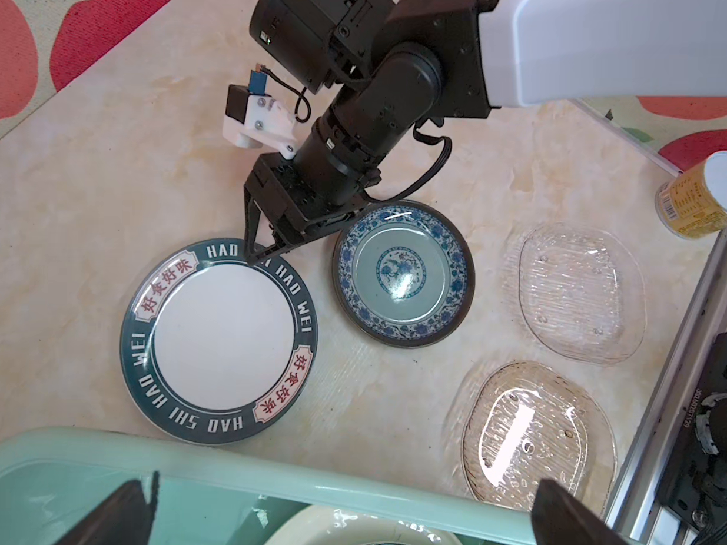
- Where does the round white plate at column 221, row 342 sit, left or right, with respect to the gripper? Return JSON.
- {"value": "left"}
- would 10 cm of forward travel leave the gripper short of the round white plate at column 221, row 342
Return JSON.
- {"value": true}
